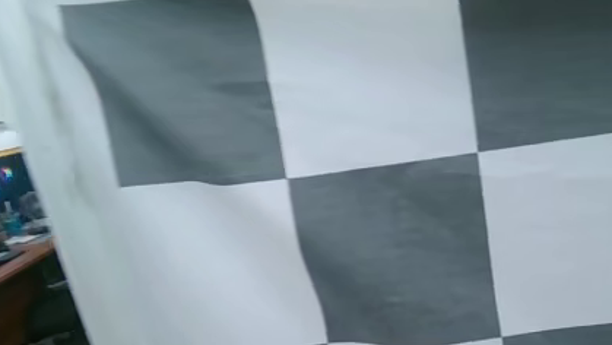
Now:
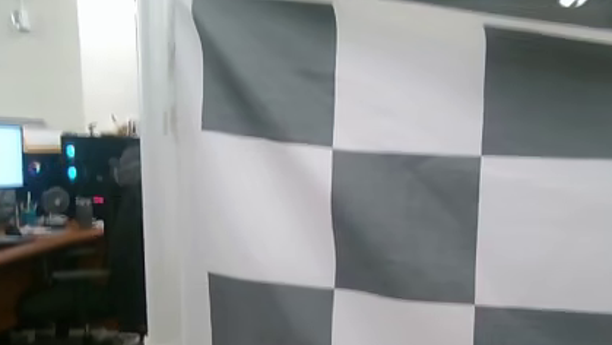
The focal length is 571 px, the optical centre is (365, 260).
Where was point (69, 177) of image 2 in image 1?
hidden
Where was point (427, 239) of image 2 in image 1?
[428, 266]
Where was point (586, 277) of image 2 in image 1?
out of view
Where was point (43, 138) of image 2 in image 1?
[6, 140]
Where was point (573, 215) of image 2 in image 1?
[608, 207]
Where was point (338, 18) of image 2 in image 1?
[255, 5]
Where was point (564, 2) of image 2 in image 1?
out of view
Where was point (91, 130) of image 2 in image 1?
hidden
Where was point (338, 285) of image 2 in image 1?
[332, 340]
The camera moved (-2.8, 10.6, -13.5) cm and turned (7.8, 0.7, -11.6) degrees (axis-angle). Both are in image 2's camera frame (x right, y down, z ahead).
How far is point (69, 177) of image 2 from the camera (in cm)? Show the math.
In image 1: hidden, so can't triangulate
Depth ≈ 394.3 cm
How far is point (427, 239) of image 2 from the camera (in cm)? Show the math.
In image 1: (428, 266)
Lens distortion: small
Corrected for the turn = (428, 266) rotated by (-7.8, -0.7, 11.6) degrees = (411, 356)
Disparity in y = 356 - 239 = 117 px
Pixels from centre = 356 - 260 = 96 px
Depth = (focal length * move down - pixels from centre * move ahead) / disparity = (571 * 10.6 - 96 * (-13.5)) / 117 = (6052.6 - (-1296)) / 117 = 7348.6 / 117 = 62.8 cm
